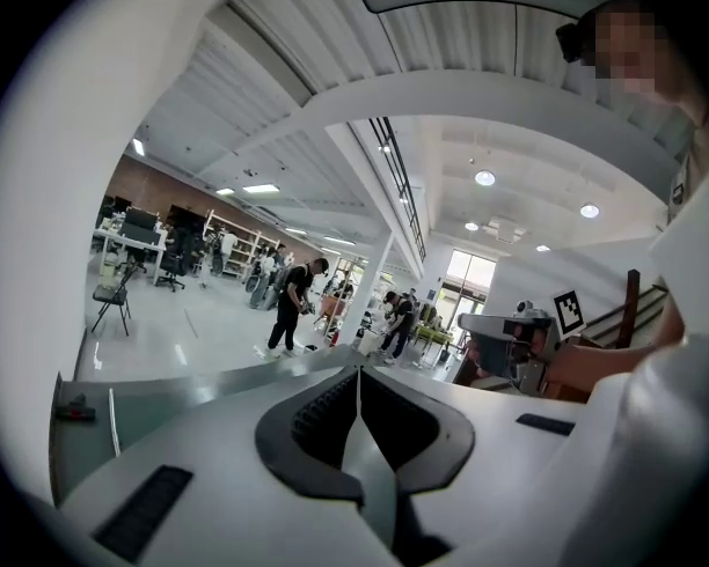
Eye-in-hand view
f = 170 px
(1) For the point at column 414, row 264 and the point at column 488, row 302, which is farther from the camera?
a: the point at column 488, row 302
b: the point at column 414, row 264
Solution: b
(2) What distance is the point at column 460, row 236 from the camera at?
a: 6.93 m
b: 3.29 m
Solution: a
(3) Determine whether the point at column 509, row 310 is positioned at a distance of less than 0.9 m from the camera.
a: No
b: Yes
Solution: a
(4) camera distance: the point at column 492, row 186 less than the point at column 283, row 169?
a: No
b: Yes
Solution: a
(5) So how far away from us is the point at column 285, row 366 in this picture?
a: 15.33 m
b: 7.61 m
c: 1.88 m
d: 3.78 m
Solution: c
(6) How much distance lies between the point at column 488, row 302 and the point at column 283, row 169, point to point?
a: 7.60 m
b: 3.82 m
Solution: b
(7) Now find how far the point at column 509, row 310 is from the point at column 285, row 366.
a: 1.28 m
b: 2.62 m
Solution: b
